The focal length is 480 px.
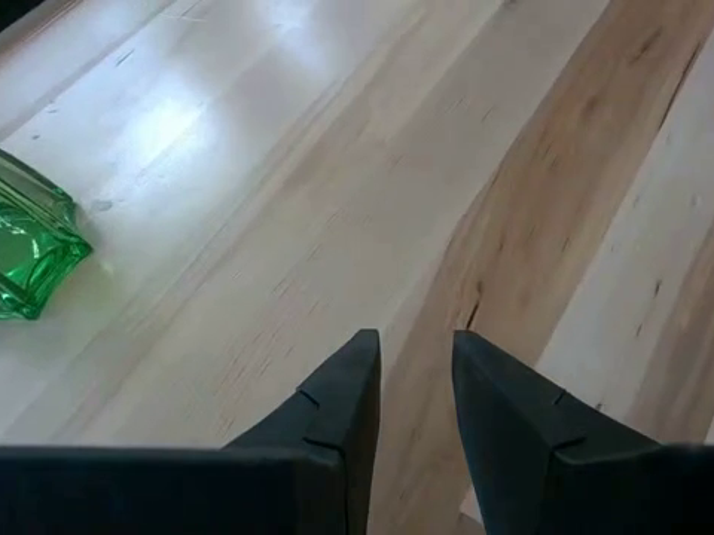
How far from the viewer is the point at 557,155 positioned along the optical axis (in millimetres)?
174

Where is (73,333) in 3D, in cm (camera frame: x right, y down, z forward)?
(-10.1, 2.4, 17.6)

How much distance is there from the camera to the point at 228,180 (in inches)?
7.90

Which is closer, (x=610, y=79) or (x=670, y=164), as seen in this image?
(x=670, y=164)

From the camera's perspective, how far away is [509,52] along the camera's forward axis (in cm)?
20.7

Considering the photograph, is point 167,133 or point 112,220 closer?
point 112,220

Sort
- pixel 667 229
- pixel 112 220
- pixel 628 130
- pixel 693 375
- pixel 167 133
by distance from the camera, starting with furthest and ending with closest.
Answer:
1. pixel 167 133
2. pixel 112 220
3. pixel 628 130
4. pixel 667 229
5. pixel 693 375

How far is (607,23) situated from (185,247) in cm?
20.2

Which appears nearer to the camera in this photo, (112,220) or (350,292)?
(350,292)

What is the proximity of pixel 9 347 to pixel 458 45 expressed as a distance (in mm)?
218

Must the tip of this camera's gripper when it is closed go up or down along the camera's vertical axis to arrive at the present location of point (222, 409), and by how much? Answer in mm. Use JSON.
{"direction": "down", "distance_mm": 24}

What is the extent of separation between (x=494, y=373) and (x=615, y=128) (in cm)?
13.8

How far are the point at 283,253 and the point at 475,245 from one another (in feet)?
0.223

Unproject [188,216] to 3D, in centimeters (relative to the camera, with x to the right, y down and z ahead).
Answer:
(-6.7, -2.0, 19.5)

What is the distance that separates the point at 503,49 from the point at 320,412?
196mm

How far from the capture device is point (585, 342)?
0.137 meters

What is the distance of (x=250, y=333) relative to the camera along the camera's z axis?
0.528 feet

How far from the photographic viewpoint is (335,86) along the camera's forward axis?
218 mm

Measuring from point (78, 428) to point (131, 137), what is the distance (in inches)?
5.27

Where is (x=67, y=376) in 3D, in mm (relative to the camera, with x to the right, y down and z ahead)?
(-98, 37, 167)

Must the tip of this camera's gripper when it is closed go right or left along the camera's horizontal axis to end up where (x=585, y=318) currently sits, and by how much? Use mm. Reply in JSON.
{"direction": "right", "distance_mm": 54}

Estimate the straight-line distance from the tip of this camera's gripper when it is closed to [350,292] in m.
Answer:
0.057

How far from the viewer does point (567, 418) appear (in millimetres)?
65

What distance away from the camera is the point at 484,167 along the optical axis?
0.583 feet

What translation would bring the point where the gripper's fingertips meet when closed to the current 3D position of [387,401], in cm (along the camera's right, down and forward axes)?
(-0.6, 1.9, 3.2)

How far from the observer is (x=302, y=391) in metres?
0.075

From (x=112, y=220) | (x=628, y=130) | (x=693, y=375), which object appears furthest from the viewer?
(x=112, y=220)
